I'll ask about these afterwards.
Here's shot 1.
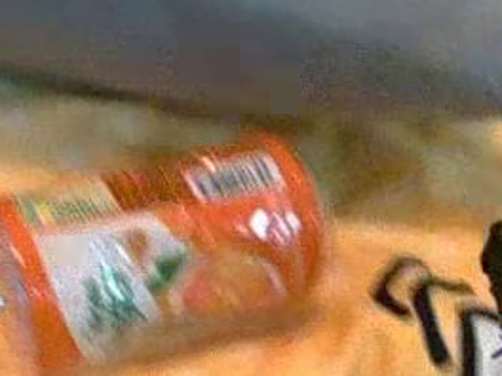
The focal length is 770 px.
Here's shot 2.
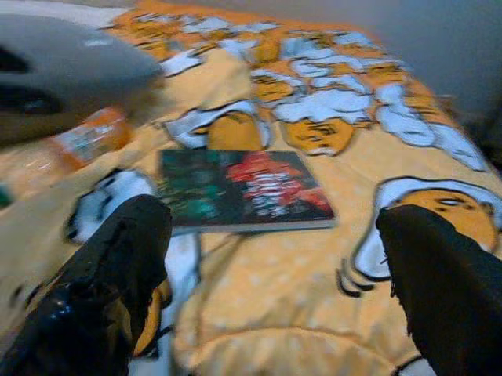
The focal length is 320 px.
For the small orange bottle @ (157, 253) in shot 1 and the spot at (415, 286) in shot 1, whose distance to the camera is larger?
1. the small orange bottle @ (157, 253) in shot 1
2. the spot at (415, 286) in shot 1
2
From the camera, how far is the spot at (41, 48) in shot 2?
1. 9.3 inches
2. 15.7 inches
2
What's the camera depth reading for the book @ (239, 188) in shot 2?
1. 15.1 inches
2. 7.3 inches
1
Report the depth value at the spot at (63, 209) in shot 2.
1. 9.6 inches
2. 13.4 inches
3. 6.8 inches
2
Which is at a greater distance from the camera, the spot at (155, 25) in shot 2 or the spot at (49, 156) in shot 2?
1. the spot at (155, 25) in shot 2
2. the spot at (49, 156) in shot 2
1
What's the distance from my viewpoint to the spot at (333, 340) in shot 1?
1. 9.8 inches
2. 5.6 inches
1
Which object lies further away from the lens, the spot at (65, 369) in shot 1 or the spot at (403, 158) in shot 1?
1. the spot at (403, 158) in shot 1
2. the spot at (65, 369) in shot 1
1
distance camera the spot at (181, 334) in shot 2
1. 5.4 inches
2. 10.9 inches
2
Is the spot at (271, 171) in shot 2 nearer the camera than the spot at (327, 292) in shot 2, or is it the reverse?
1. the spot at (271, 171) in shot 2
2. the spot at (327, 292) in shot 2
2
